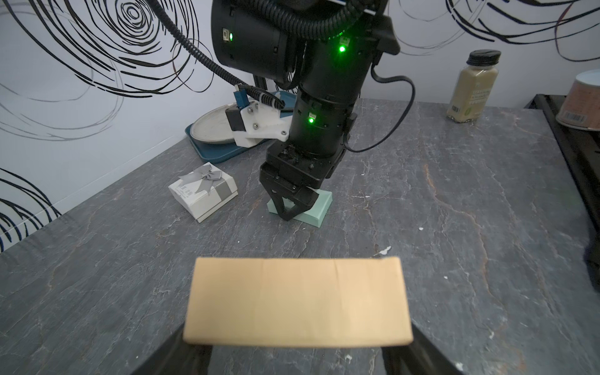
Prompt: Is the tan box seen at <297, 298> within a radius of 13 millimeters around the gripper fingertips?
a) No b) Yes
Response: a

